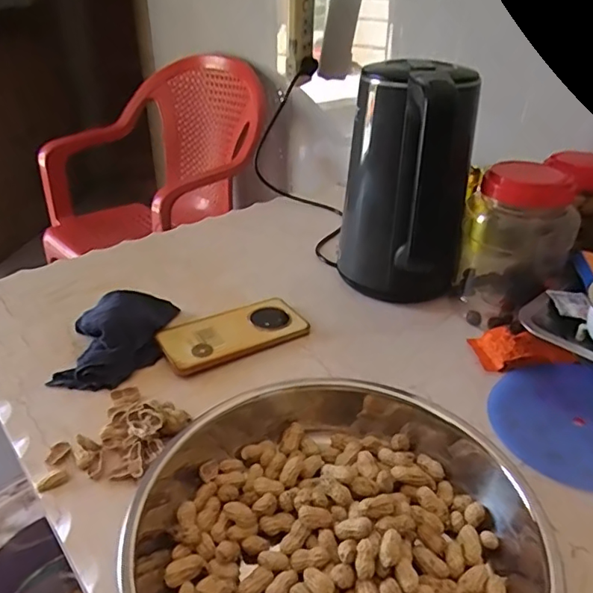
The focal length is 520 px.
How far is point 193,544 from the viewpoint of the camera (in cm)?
36.7

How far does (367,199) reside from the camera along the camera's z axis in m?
0.674

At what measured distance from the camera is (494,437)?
0.483 meters

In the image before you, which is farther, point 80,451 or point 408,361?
point 408,361

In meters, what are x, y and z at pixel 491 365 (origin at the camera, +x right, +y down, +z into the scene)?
(0.209, 0.074, 0.561)

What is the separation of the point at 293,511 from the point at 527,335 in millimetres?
350

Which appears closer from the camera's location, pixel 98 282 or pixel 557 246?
pixel 557 246

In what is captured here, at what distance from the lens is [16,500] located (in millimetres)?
689

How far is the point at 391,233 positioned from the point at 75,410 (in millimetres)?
401

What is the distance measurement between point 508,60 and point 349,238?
42.9cm

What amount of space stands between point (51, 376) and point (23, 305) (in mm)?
180

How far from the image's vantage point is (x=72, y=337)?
602 millimetres

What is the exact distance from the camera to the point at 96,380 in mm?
531

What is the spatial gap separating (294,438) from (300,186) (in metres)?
0.965

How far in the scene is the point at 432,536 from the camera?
1.208ft

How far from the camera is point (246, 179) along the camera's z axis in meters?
1.203

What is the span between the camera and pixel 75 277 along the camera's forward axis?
0.735 metres

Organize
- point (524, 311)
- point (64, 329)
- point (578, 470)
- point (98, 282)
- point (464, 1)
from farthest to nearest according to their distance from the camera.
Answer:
point (464, 1), point (98, 282), point (64, 329), point (524, 311), point (578, 470)

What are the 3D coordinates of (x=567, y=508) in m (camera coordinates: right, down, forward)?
(0.213, 0.166, 0.412)

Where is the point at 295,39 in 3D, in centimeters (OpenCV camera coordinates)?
(-0.2, -46.6, 95.0)

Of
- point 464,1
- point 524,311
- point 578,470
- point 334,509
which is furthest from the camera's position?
point 464,1

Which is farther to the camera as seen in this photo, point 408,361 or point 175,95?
point 175,95

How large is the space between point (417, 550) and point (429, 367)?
0.229 metres
